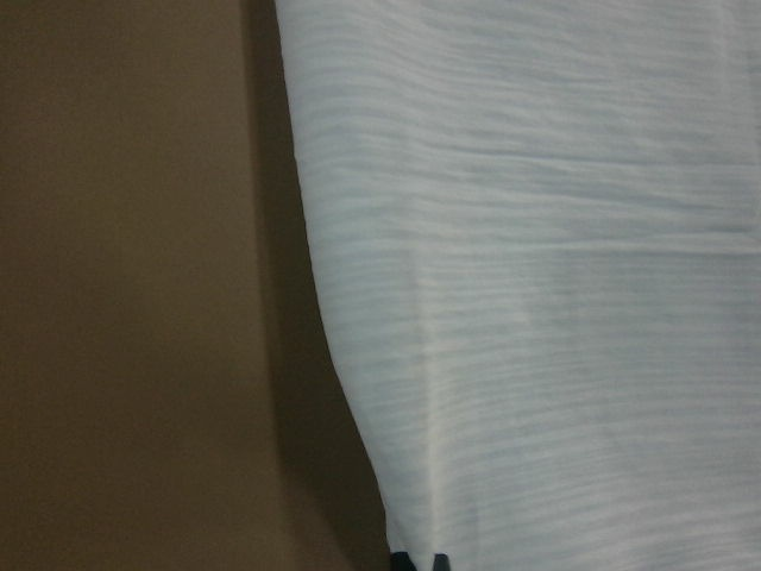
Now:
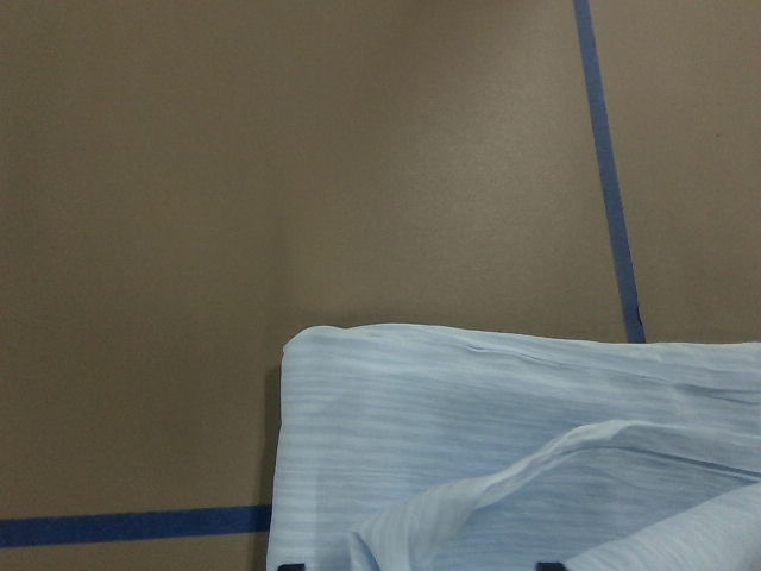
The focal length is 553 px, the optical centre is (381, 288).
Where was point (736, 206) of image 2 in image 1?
out of view
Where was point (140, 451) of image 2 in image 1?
out of view
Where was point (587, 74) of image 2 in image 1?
out of view
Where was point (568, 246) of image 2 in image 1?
out of view
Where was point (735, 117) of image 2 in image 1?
out of view
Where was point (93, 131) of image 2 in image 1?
out of view
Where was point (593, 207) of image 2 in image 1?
out of view
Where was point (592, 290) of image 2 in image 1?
out of view
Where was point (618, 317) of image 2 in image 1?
out of view
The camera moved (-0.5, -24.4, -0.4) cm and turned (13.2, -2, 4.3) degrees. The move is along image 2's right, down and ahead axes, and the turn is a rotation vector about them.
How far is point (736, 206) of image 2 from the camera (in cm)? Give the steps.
Match in image 1: out of view, so can't triangulate
Depth ≈ 30.1 cm
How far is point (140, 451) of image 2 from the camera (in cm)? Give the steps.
Match in image 1: out of view, so can't triangulate
Depth ≈ 21.7 cm
